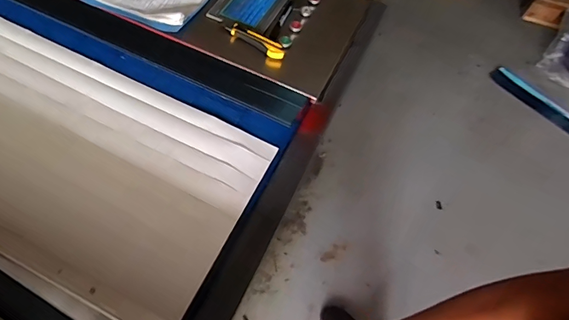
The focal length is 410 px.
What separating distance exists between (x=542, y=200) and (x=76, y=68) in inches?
78.57

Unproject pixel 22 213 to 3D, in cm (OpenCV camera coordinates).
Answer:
(-43.0, 9.0, 61.8)

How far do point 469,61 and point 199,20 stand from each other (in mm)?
1539

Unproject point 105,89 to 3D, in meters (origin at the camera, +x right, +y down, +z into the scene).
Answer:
(-0.354, -0.140, 0.752)

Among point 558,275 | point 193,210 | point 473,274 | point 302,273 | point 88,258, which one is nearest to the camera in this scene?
point 558,275

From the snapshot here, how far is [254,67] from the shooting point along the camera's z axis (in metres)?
0.84

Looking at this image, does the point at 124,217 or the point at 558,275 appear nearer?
the point at 558,275

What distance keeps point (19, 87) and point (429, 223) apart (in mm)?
1386

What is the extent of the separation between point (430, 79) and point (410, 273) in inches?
37.22

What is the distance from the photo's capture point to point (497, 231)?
5.524 feet

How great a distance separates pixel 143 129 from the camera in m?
0.72

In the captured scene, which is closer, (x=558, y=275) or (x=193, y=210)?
(x=558, y=275)

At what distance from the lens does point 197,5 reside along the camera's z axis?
3.012 feet

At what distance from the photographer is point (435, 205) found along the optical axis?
1626 millimetres

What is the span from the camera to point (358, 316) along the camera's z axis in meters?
1.35

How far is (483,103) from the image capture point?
6.542ft

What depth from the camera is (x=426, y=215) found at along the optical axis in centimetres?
159.4

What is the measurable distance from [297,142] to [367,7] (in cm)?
49.7

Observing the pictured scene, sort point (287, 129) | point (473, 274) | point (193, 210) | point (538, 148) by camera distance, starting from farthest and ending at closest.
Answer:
1. point (538, 148)
2. point (473, 274)
3. point (287, 129)
4. point (193, 210)

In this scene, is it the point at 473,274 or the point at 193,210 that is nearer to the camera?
the point at 193,210

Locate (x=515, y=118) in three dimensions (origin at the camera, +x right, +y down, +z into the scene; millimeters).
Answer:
(1012, -197, 1988)

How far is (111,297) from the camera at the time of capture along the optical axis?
0.48 meters

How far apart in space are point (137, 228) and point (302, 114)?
0.38 m
